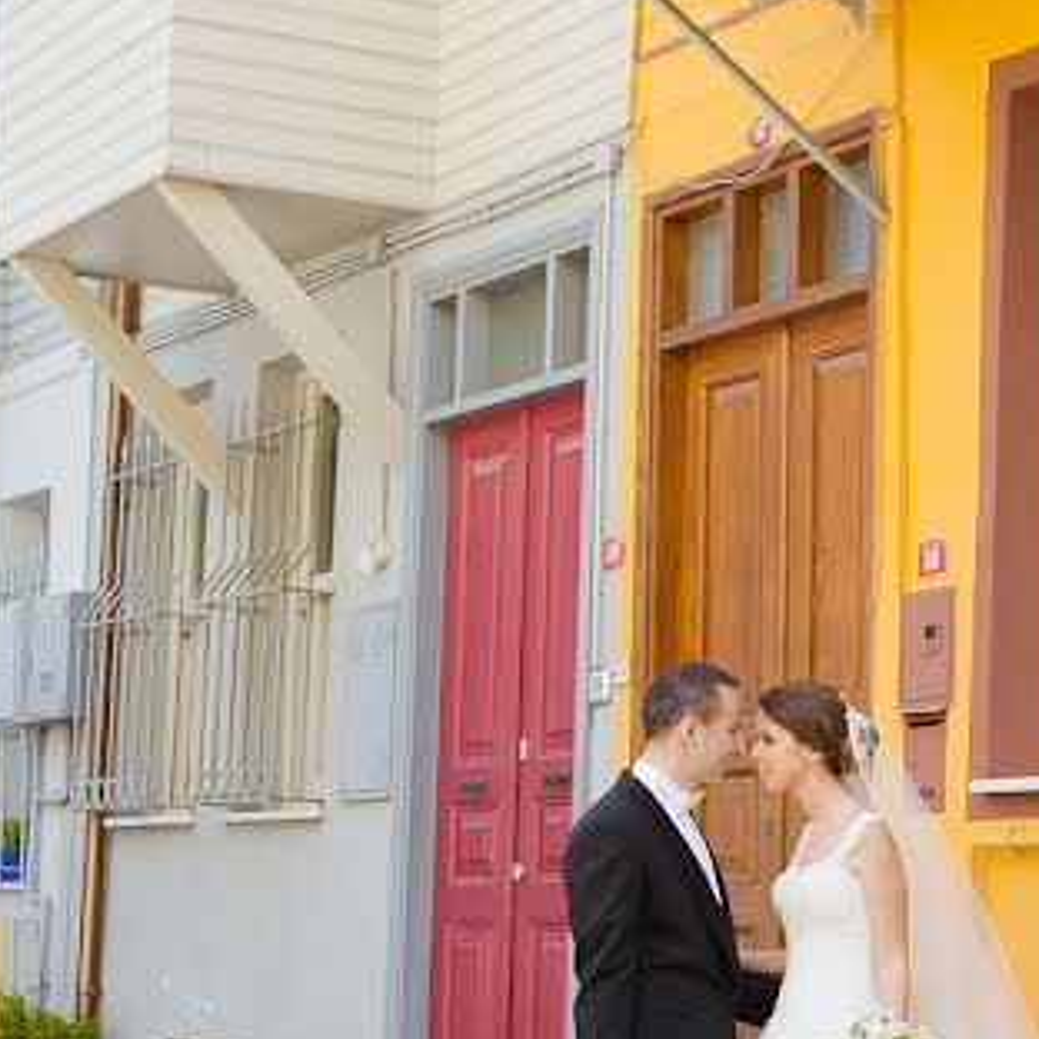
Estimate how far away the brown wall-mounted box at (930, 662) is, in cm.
889.1
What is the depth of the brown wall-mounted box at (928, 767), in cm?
886.7
